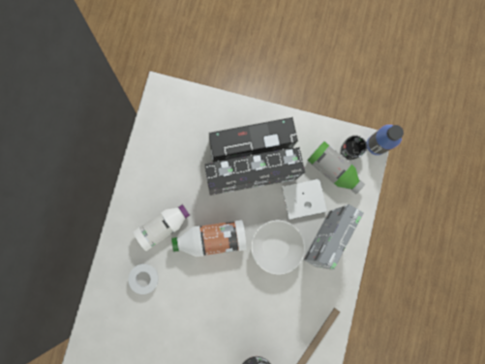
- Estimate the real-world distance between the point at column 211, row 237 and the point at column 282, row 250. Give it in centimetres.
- 16 cm
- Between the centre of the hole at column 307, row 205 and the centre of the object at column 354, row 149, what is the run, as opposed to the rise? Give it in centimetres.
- 16 cm
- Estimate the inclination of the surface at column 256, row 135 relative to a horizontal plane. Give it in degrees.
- 0°
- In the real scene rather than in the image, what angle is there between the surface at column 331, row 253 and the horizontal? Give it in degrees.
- 0°
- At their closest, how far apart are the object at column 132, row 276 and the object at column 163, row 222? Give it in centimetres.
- 3 cm
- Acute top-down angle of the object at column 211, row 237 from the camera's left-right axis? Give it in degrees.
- 9°
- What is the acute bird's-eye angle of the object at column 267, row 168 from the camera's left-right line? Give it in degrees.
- 11°
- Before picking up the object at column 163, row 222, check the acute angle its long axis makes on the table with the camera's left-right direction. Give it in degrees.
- 35°
